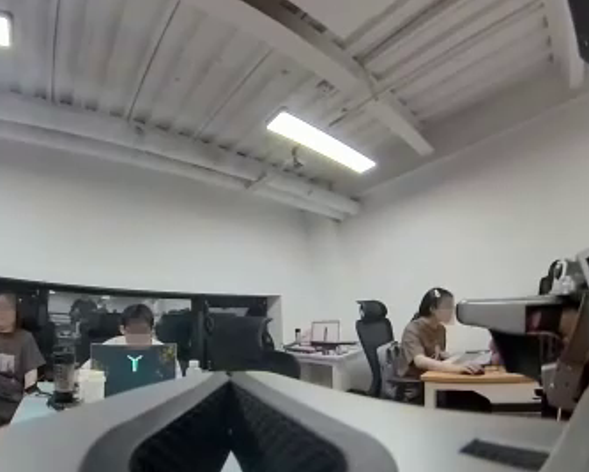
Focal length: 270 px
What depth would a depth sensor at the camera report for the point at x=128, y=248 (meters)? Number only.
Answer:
1.97
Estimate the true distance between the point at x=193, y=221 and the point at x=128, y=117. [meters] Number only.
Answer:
1.17
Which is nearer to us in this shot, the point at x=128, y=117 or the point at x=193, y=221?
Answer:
point at x=128, y=117
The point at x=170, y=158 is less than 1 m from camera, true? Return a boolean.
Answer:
false
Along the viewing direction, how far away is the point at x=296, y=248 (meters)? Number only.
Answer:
3.51
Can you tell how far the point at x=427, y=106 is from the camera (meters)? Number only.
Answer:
2.52
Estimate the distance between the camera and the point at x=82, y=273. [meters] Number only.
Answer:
1.64
